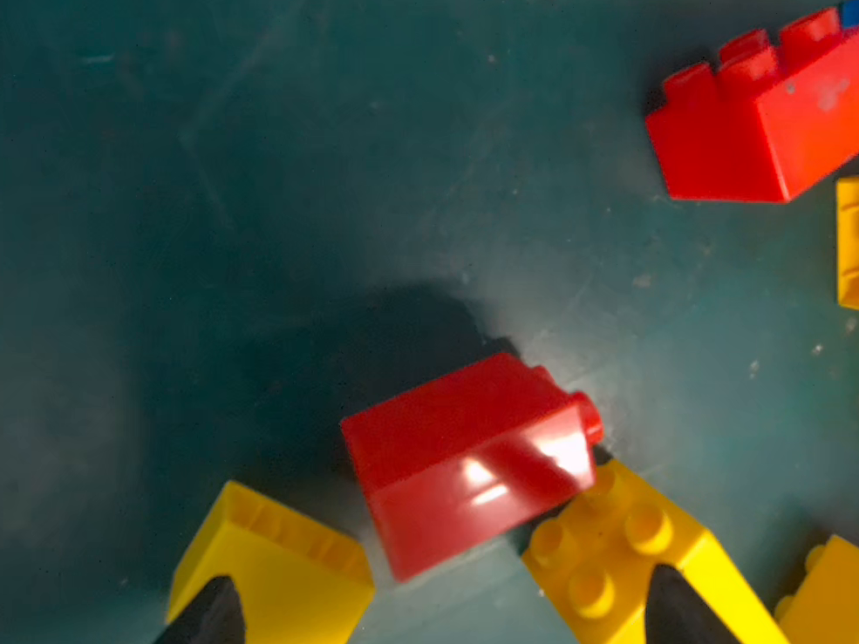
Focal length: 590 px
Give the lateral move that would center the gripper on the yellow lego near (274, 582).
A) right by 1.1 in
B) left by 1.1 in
B)

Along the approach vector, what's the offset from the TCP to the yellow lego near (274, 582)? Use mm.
6 mm

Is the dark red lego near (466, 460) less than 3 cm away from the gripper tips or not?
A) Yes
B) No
A)

